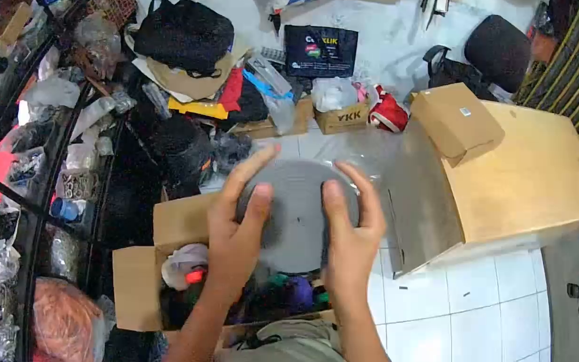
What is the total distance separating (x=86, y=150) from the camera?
3.208 ft

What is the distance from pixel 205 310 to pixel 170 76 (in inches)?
53.59

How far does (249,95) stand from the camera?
158.9cm

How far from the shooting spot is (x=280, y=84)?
163.9 centimetres

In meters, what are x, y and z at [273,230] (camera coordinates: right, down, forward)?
(-0.017, 0.053, 0.309)

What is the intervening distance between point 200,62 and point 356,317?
4.760 feet

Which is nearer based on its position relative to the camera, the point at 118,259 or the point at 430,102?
the point at 118,259

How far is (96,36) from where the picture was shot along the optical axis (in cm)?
92.3

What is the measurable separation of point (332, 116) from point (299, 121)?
0.221 meters

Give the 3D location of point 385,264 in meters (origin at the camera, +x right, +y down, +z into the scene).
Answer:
(0.549, 0.447, 1.524)

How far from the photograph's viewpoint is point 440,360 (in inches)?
49.90

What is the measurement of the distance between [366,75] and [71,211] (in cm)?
189.2

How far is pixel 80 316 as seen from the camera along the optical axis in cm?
62.8

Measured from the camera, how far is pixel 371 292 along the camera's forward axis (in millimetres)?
1476

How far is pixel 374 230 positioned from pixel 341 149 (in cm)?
156.3

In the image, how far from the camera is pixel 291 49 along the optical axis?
5.248 feet

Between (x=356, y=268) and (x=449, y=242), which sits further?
(x=449, y=242)

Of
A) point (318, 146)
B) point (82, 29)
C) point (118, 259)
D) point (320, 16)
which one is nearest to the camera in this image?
point (118, 259)

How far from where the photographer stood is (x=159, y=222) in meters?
0.849

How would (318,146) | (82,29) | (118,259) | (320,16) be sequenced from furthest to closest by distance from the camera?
(318,146) > (320,16) > (82,29) > (118,259)

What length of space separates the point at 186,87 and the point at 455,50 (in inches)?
65.43

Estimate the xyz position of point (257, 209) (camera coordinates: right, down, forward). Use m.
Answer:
(-0.030, 0.027, 0.273)

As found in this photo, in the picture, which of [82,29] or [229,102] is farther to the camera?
[229,102]
